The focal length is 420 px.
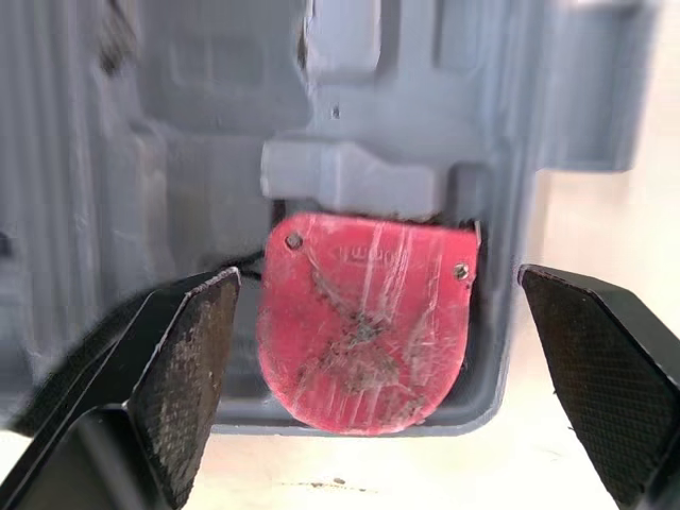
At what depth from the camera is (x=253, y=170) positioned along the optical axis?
0.113m

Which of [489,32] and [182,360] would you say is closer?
[182,360]

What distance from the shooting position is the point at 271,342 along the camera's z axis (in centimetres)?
10.6

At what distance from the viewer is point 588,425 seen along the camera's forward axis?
74 millimetres

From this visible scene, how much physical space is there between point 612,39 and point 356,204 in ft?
0.236

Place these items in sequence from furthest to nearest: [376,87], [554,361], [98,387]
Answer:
[376,87], [554,361], [98,387]

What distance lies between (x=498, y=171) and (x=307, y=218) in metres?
0.052

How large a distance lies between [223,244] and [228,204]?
0.46 inches

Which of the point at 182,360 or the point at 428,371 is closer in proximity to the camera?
the point at 182,360

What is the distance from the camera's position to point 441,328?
10.8 cm

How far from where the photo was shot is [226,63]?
10.8cm

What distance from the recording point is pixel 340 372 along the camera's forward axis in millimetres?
106

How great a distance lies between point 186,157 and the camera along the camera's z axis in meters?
0.112

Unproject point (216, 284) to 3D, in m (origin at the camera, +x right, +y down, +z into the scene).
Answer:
(-0.026, 0.006, 0.086)

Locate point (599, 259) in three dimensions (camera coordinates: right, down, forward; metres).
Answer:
(0.078, 0.002, 0.124)

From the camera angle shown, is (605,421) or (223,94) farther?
(223,94)

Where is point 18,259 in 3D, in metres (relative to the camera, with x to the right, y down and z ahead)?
(-0.085, 0.001, 0.108)

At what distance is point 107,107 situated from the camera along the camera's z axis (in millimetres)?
101

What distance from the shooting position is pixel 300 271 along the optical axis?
106 mm

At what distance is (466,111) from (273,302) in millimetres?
71

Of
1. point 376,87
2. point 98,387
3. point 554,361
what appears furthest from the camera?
point 376,87

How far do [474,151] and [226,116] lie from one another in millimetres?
66

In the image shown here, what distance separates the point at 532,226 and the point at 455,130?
37 mm
